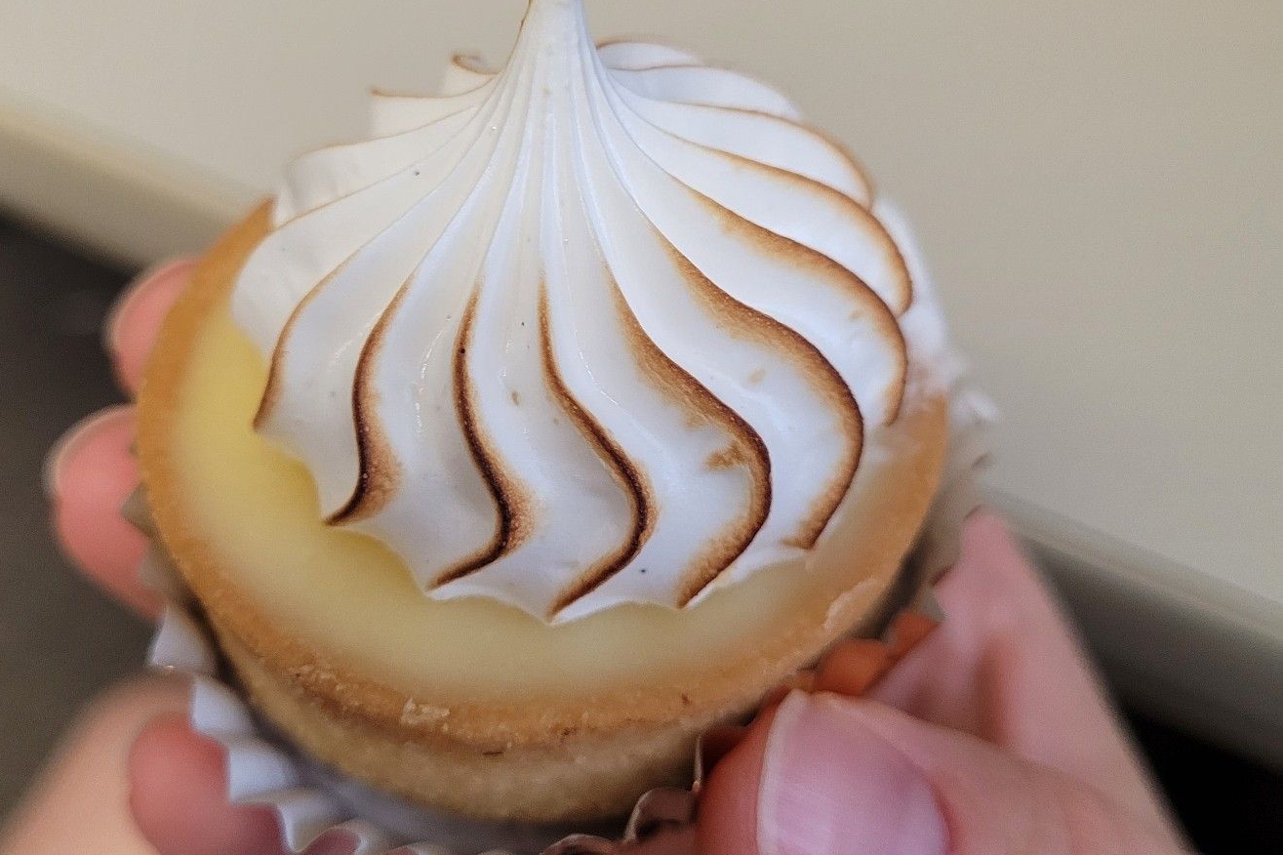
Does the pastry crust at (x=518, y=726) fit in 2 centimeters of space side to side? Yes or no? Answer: No
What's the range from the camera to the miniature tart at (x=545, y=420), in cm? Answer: Somewhere near 10.3 centimeters.
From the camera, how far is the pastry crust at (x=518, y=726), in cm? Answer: Looks like 10.4 centimeters.
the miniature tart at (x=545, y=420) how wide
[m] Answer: About 0.047 meters.
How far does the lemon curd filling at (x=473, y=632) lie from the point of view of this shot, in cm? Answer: Depth: 10.8 centimeters.
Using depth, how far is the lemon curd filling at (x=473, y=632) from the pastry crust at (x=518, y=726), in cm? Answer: Around 0.7 centimeters, point to point.
